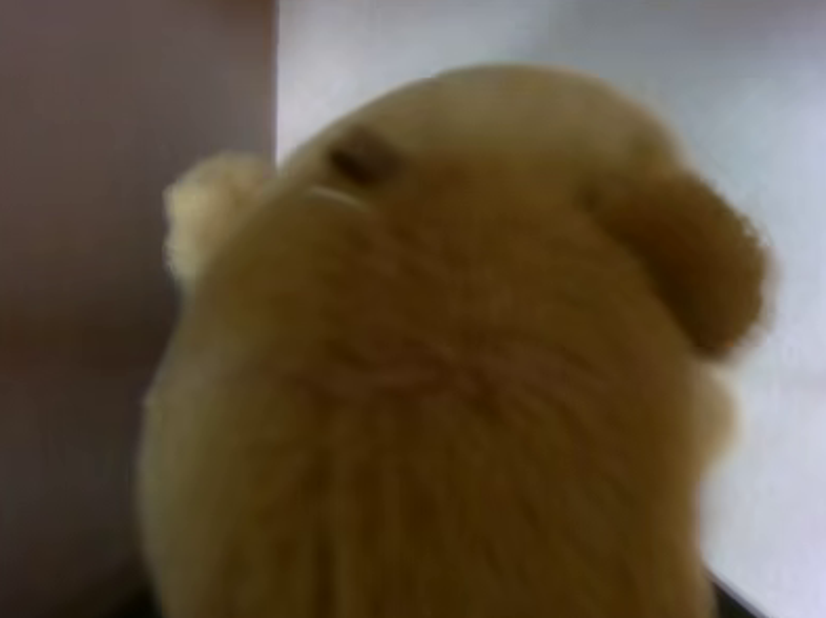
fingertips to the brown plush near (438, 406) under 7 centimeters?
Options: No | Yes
Yes
